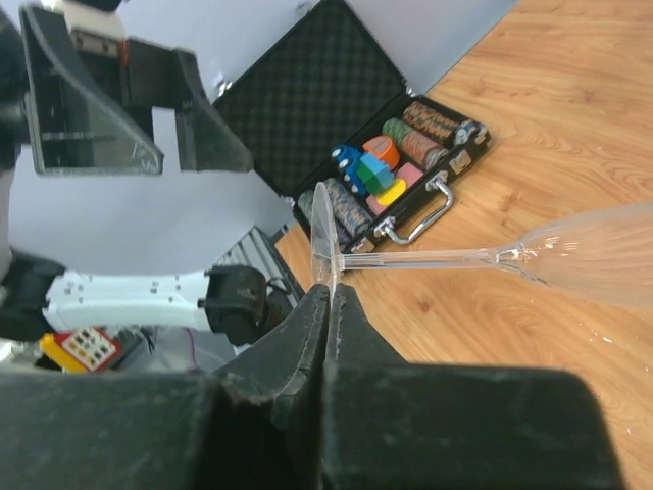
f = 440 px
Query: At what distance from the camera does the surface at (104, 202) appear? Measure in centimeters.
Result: 75.7
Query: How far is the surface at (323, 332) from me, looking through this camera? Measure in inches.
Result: 4.0
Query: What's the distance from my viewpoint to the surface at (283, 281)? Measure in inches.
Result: 28.9
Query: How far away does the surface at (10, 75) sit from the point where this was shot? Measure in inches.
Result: 13.2
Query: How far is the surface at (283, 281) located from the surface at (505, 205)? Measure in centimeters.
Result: 37.0
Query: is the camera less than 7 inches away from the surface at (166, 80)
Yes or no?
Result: no
